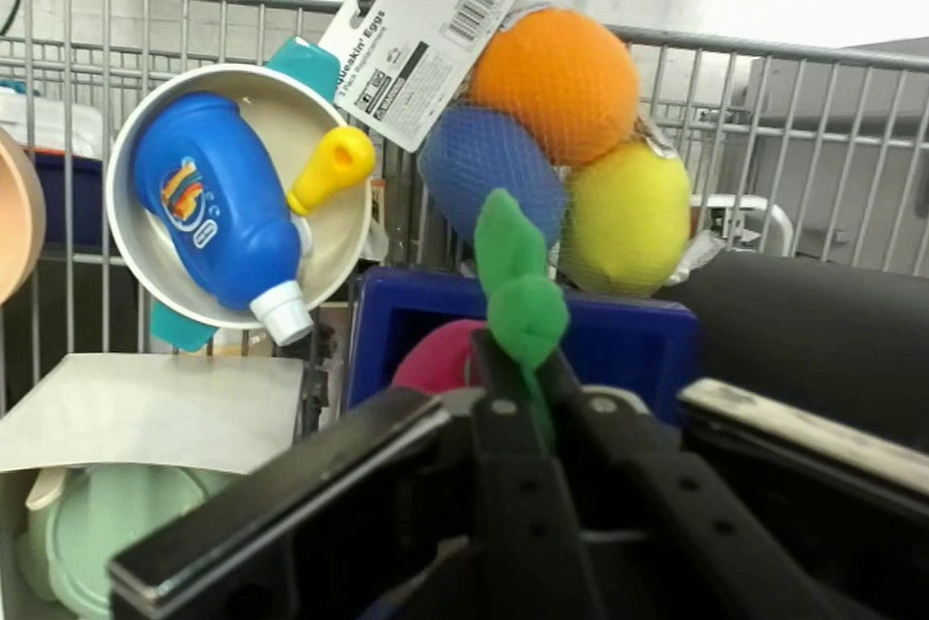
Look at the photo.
1. Check whether the width of the orange toy egg is under 100 millimetres. (yes/no)
Yes.
